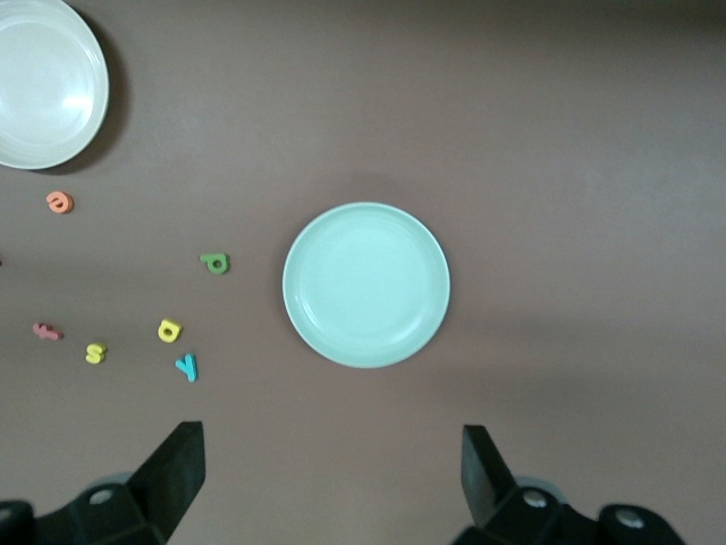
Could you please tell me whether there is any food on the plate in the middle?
No, the plate in the middle is empty.
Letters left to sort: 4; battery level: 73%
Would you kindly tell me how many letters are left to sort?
There are 4 letters left to sort.
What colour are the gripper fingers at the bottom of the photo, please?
Black
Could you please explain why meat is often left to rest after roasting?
Resting helps the meat keep its juices when it is cut.
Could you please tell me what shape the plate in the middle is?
The plate in the middle is round.
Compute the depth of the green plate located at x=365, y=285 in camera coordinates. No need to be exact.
The green plate located at x=365, y=285 sits about 545 mm away.
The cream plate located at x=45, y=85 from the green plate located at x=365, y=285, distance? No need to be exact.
I'd say 450 mm.
